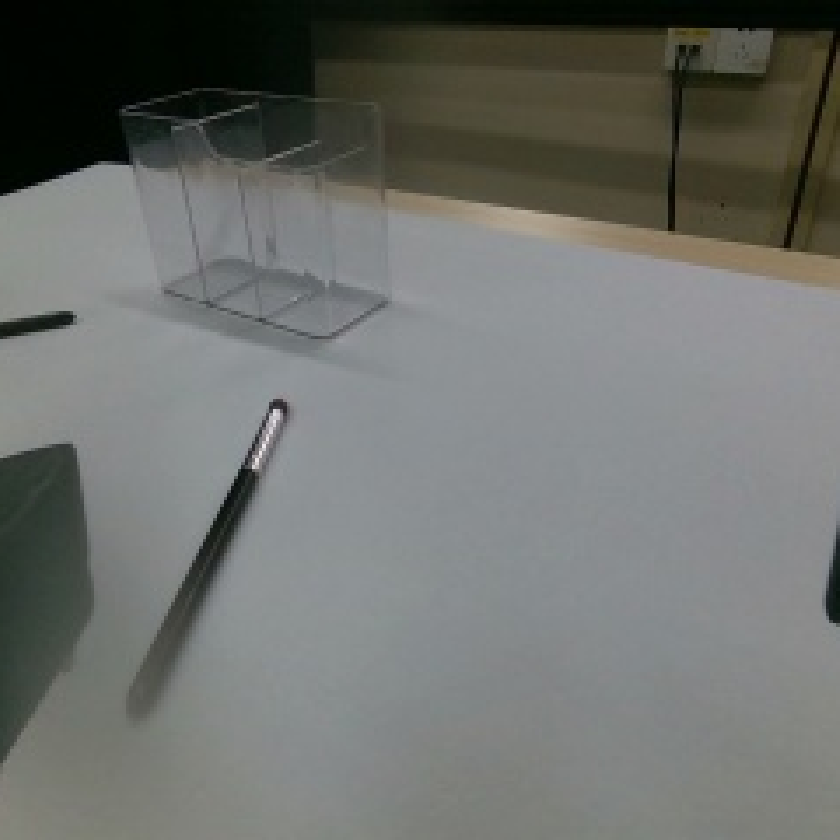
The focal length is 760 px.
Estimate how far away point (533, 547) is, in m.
0.247
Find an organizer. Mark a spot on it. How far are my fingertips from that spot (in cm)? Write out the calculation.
Where the fingertips would meet: pixel (447, 463), depth ≈ 11.2 cm
Organizer: pixel (257, 166), depth ≈ 34.1 cm
Ahead = object depth − fingertip depth = 34.1 − 11.2 = 22.9 cm
Right of the fingertips ≈ -6.7 cm
Down from the fingertips ≈ -12.0 cm
Total distance = √(ahead² + right² + down²) = √(22.9² + (-6.7)² + (-12.0)²) = 26.7 cm
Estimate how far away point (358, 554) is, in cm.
24.8
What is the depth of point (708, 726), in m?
0.189
